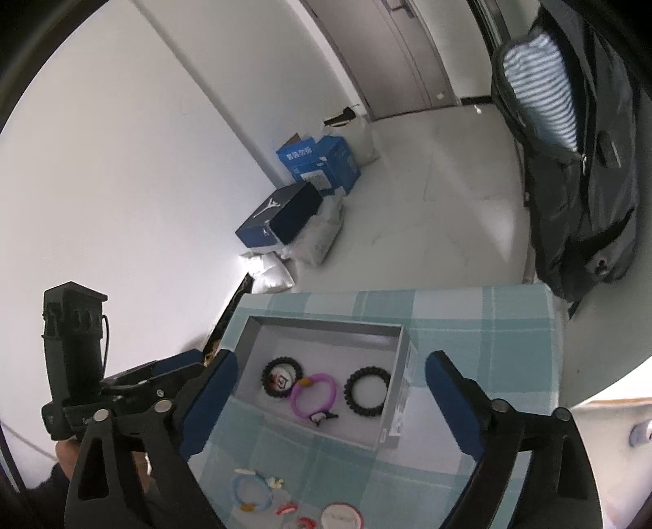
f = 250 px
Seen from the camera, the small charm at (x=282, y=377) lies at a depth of 10.9 inches.
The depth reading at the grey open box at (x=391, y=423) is 6.5 inches.
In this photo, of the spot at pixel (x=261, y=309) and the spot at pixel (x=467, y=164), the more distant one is the spot at pixel (x=467, y=164).
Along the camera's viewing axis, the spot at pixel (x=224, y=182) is 40.4 inches out.
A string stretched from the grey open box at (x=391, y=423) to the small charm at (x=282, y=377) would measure 6.0 inches.
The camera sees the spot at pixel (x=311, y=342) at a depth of 11.5 inches.
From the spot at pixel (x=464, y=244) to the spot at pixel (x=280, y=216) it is 27.9 inches.
